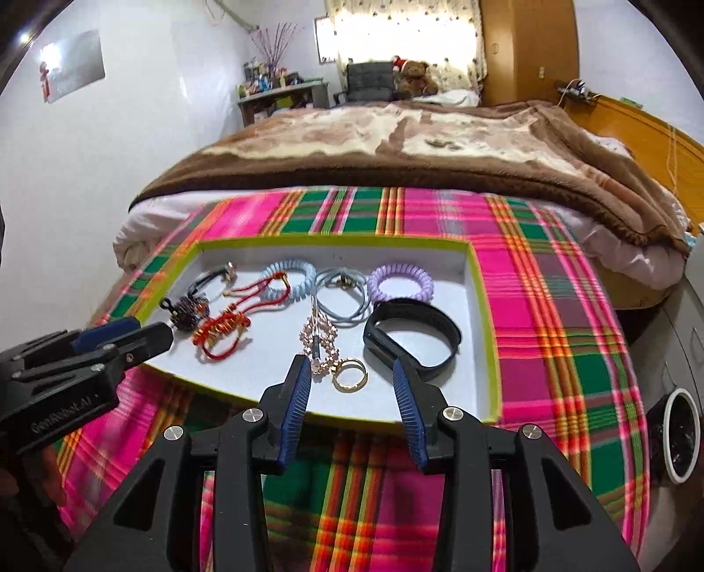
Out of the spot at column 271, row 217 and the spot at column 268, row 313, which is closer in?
spot at column 268, row 313

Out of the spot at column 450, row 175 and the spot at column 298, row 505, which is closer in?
spot at column 298, row 505

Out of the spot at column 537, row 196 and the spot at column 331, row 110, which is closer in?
spot at column 537, row 196

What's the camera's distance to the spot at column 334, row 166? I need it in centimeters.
48.1

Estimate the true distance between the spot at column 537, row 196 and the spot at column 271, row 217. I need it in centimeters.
46.0

